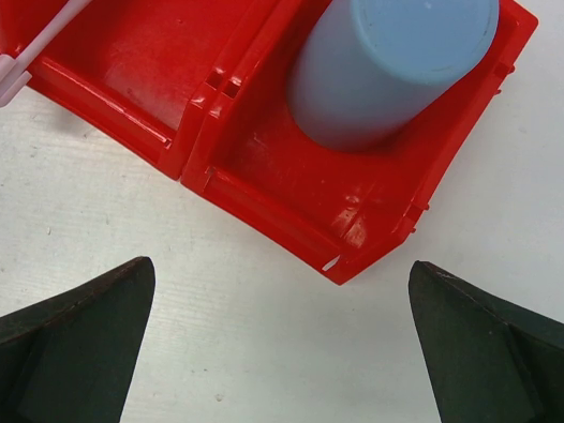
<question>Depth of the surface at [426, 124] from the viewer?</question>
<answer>24.2 cm</answer>
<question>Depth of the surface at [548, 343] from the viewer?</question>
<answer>7.5 cm</answer>
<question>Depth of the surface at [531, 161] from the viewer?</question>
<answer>30.3 cm</answer>
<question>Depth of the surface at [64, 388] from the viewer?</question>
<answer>8.9 cm</answer>
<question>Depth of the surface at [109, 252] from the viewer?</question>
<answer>28.5 cm</answer>
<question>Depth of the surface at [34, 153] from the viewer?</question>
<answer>28.0 cm</answer>
